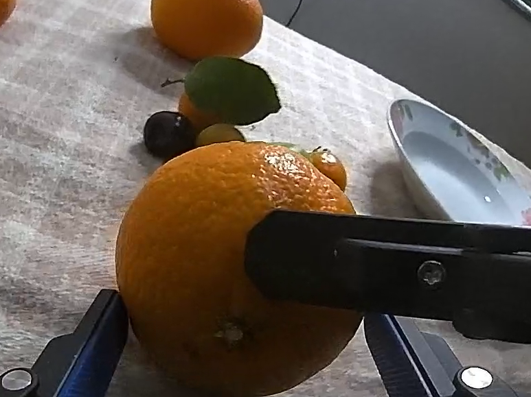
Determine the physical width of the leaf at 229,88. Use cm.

3.1 cm

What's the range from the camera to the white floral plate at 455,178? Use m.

0.328 m

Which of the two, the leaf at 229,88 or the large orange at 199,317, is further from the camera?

The leaf

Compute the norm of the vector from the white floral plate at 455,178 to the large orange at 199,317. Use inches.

11.9 in

